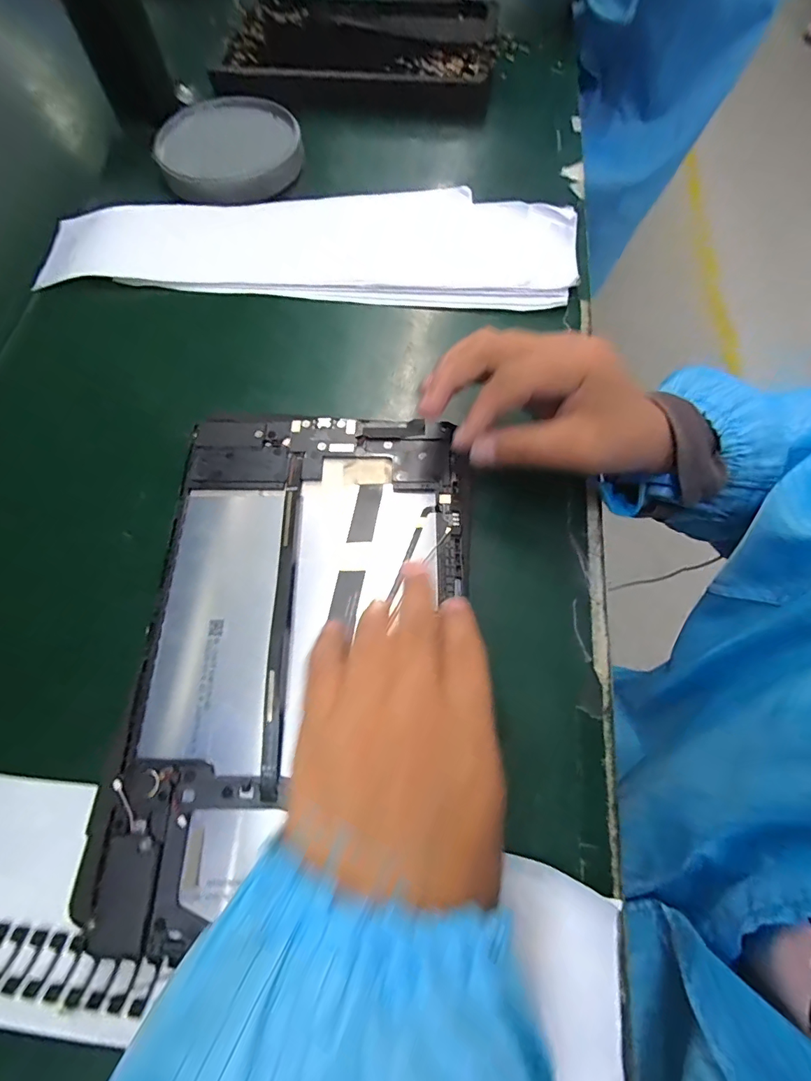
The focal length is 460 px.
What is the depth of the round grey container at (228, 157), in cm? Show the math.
Endpoints: (152, 152), (304, 152)
Physical size: about 12.0 cm
Size in pixels = 304 - 152 = 152 px
Depth = focal length * physical size / size in pixels = 460 * 12.0 / 152 = 36.3 cm
